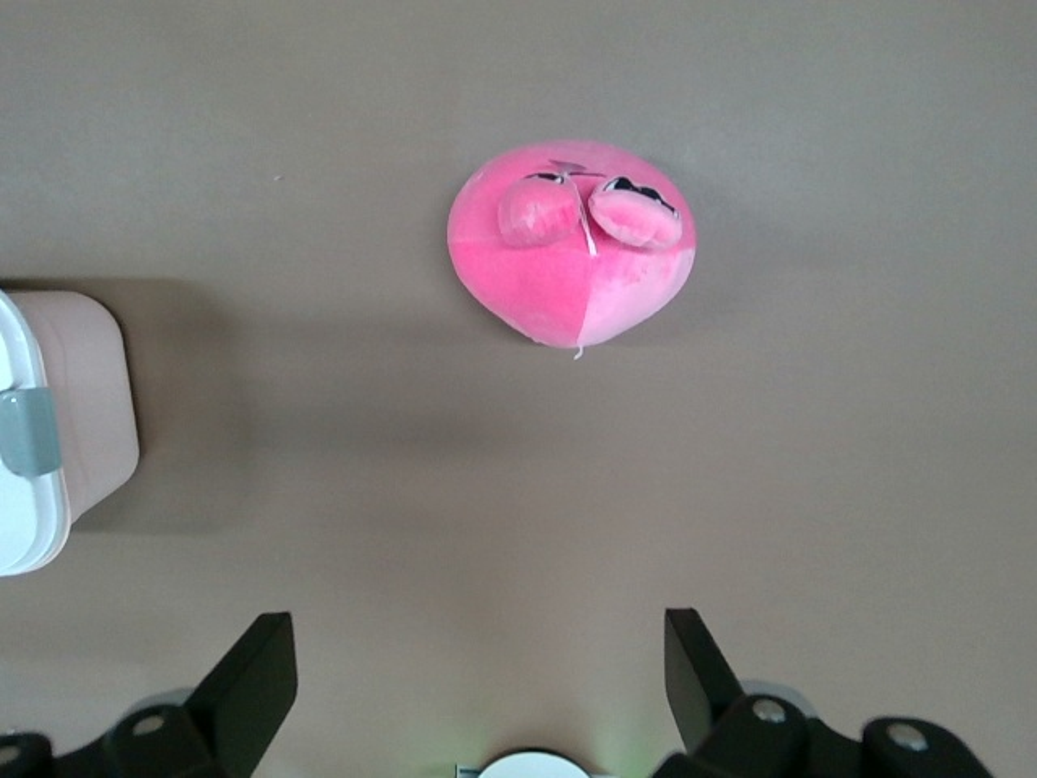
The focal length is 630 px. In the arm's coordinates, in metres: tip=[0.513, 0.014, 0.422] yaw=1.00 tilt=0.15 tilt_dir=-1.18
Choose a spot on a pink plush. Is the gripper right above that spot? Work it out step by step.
Pink plush: pixel (571, 235)
Where the gripper would land: (544, 348)
Offset right in the image ≈ 0.023 m
Offset up in the image ≈ 0.099 m
Image right, in the arm's axes = (cos(yaw), sin(yaw)) = (cos(1.00), sin(1.00)) = (0.540, 0.841)
Image up, in the arm's axes = (-sin(yaw), cos(yaw)) = (-0.841, 0.540)
Move = offset right · image right + offset up · image up = 0.023 · (0.540, 0.841) + 0.099 · (-0.841, 0.540) = (-0.071, 0.073) m
Goal = tip + move = (0.513, 0.014) + (-0.071, 0.073) = (0.442, 0.087) m
Length of the move = √((-0.071)² + 0.073²) = 0.102 m
Lined up (within 0.02 m)? 0.102 ≥ 0.02, so no
